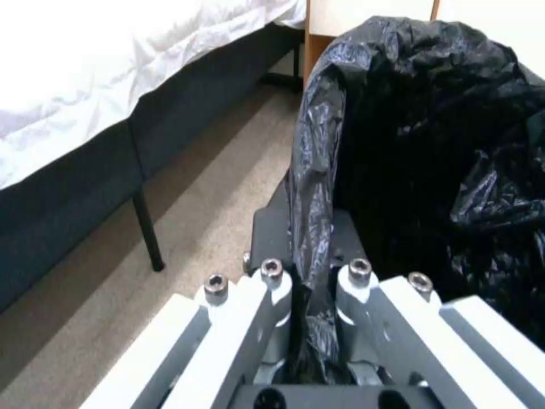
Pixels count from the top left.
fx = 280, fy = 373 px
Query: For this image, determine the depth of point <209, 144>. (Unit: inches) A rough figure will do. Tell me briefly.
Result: Along the camera's viewing axis, point <209, 144> is 42 inches out.
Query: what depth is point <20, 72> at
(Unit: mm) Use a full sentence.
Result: Relative to the camera, point <20, 72> sits at a depth of 296 millimeters.
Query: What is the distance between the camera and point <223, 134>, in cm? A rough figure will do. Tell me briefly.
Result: The camera sees point <223, 134> at a depth of 111 centimeters.
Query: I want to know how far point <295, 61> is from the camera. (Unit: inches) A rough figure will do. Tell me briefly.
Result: The camera sees point <295, 61> at a depth of 53 inches.
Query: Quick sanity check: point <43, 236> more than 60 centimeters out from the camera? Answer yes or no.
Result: no
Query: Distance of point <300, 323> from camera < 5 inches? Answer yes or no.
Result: yes
